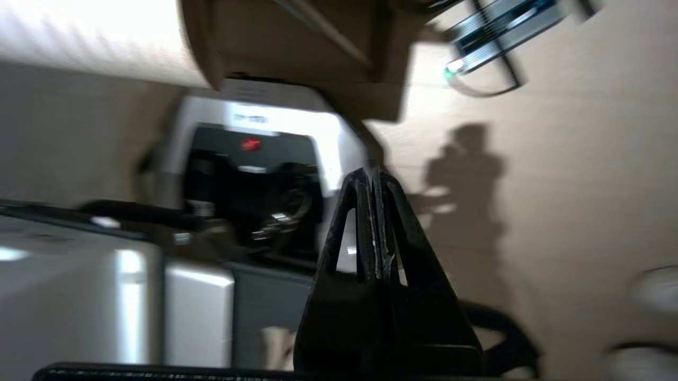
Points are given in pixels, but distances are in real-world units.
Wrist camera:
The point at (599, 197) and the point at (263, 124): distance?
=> approximately 33.5 inches
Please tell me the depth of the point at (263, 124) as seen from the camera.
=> approximately 28.0 inches
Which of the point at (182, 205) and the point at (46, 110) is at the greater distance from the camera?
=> the point at (46, 110)
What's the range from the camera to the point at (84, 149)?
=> approximately 43.5 inches
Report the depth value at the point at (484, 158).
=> approximately 36.3 inches
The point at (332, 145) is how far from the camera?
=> approximately 27.1 inches
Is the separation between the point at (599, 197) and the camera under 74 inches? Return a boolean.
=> true
